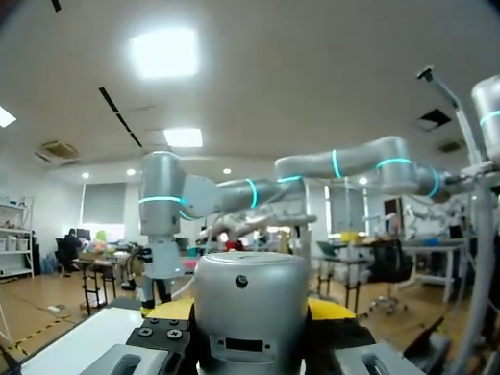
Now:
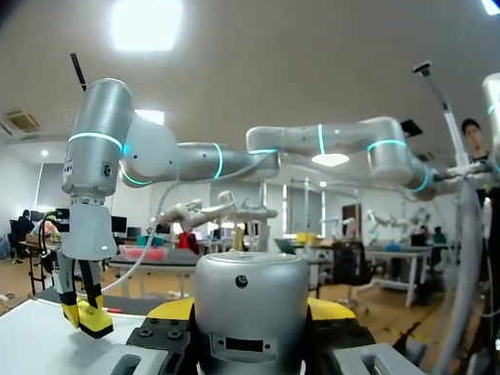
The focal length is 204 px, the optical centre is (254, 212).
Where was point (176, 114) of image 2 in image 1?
[211, 133]
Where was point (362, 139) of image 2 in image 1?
[370, 160]
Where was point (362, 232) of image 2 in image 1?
[403, 226]
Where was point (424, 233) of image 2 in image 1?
[460, 224]
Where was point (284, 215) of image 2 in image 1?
[327, 216]
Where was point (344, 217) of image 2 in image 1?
[387, 213]
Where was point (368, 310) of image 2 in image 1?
[407, 306]
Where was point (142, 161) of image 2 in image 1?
[197, 208]
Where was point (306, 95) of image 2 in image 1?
[332, 99]
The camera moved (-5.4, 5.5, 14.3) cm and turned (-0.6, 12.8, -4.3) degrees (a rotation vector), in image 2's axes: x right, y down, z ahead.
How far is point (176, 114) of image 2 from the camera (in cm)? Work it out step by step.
In image 1: (211, 133)
Lens distortion: too large to triangulate
Estimated depth ≈ 262.9 cm
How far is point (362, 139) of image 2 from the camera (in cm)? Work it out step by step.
In image 1: (370, 160)
Lens distortion: too large to triangulate
Estimated depth ≈ 49.6 cm
